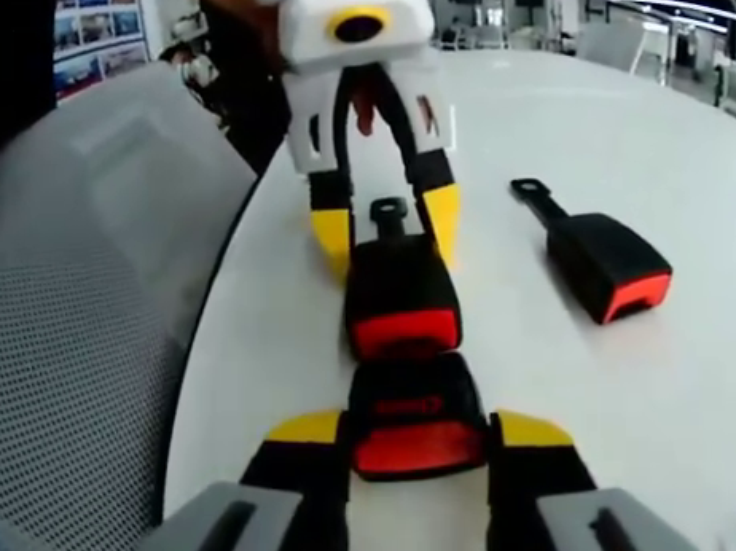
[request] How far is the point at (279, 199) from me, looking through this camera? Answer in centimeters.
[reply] 31.2
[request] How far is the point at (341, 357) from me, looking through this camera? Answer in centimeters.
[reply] 16.4
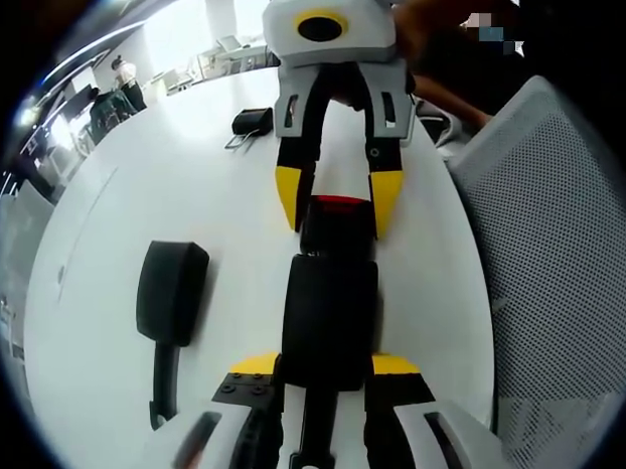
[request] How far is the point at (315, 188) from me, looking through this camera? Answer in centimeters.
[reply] 18.4
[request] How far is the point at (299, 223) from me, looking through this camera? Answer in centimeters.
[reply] 16.1
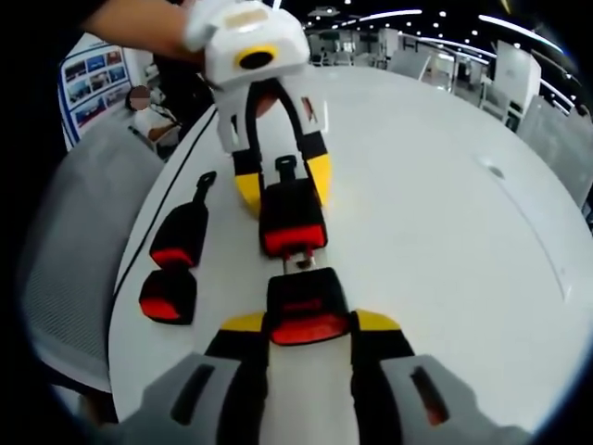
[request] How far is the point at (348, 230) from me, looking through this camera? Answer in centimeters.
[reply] 17.3
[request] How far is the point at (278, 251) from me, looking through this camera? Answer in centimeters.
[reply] 15.3
